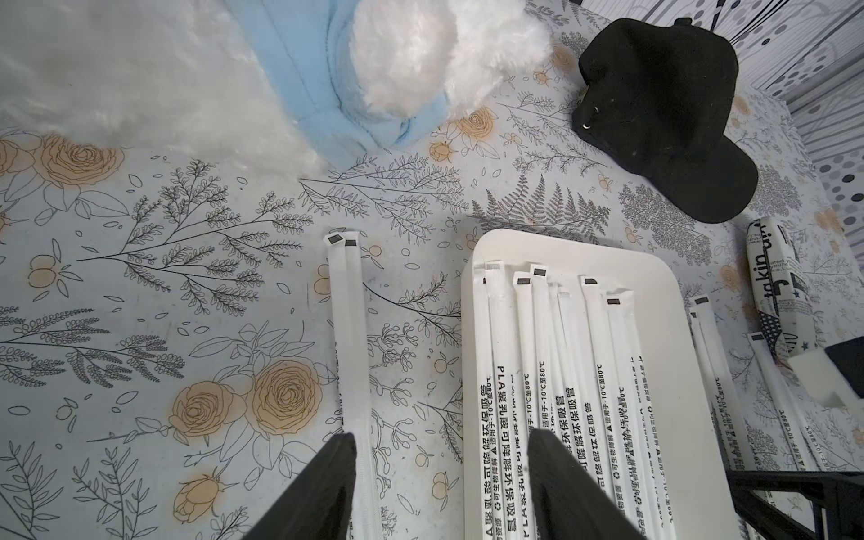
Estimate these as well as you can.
side-to-side offset of the plush toy near (280,87) from fingertips
[a] right by 3.0 in
[b] left by 3.0 in
[b] left by 3.0 in
Project the fingertip-to-shallow white tray near (700,499) vector onto the approach axis: how long is it?
[a] 2.5 in
[b] 1.2 in
[a] 2.5 in
Tell me the distance from the viewpoint to the plush toy near (280,87).
[a] 1.6 in
[b] 5.7 in
[c] 3.0 in
[d] 10.9 in
[b] 5.7 in
L/R offset to the shallow white tray near (700,499) from the tips?
[a] right by 7.4 in
[b] left by 7.4 in
[a] right by 7.4 in
Looking at this wrist-camera photo, should the end effector go up or down to be pointed right at the plush toy near (280,87)?
[a] up
[b] down
[a] up
on the wrist cam picture how far up or down is the shallow white tray near (700,499) from where the fingers aim
[a] down by 5.8 in
[b] up by 5.8 in
[a] down by 5.8 in
